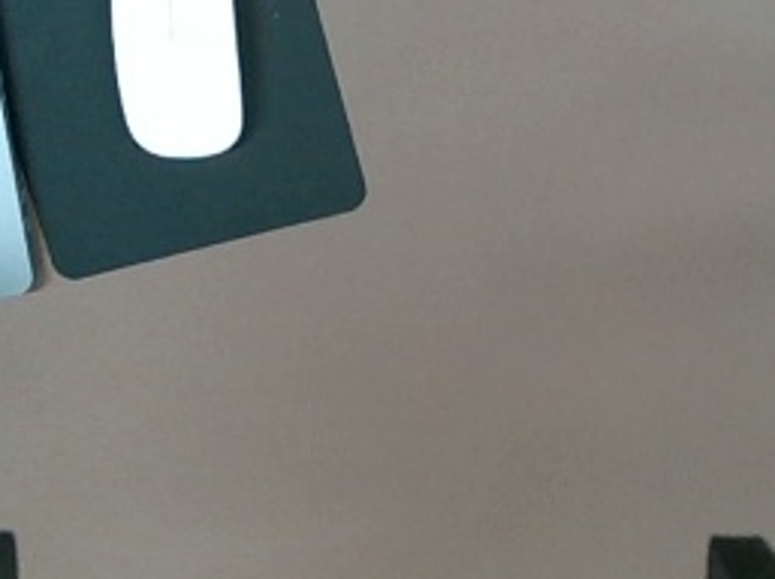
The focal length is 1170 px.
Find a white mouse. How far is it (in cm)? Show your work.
Position in the image: (173, 7)
Opposite edges: (112, 45), (236, 34)
Size in pixels = √((236 - 112)² + (45 - 34)²) = 124 px
Real size ≈ 5.9 cm
Depth = focal length · real size / size in pixels = 1170 · 5.9 / 124 = 55.7 cm
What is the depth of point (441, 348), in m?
0.591
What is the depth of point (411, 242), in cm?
58.3
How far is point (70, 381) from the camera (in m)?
0.597
